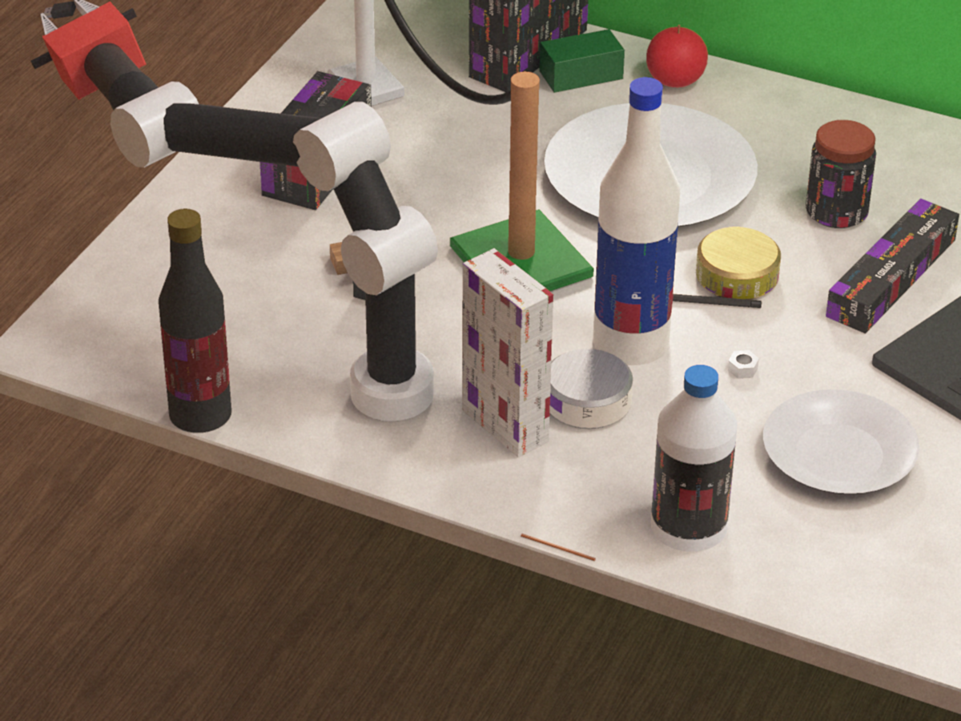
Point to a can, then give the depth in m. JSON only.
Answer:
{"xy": [589, 388], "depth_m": 2.406}

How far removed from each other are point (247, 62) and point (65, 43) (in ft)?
5.76

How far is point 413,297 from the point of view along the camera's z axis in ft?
7.74

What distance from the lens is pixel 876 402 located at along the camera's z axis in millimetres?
2419

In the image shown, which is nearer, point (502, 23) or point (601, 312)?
point (601, 312)

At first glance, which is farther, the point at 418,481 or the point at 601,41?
the point at 601,41

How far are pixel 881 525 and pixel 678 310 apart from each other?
351mm

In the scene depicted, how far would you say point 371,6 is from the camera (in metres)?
2.78

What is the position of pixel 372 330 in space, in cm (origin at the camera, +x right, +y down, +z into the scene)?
(-10.1, -2.8, 237.5)

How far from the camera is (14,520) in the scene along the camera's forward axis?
3398 millimetres

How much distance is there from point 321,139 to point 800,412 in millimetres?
529

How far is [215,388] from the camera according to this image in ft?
7.81

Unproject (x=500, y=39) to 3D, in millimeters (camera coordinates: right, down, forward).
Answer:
(22, -354, 2808)

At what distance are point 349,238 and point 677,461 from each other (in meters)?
0.36

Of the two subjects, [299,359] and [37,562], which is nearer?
[299,359]

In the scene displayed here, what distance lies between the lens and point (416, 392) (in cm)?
240.5

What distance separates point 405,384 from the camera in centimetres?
240.9

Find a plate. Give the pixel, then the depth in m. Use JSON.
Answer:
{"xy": [841, 441], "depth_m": 2.399}

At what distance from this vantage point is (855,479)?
2.36 metres
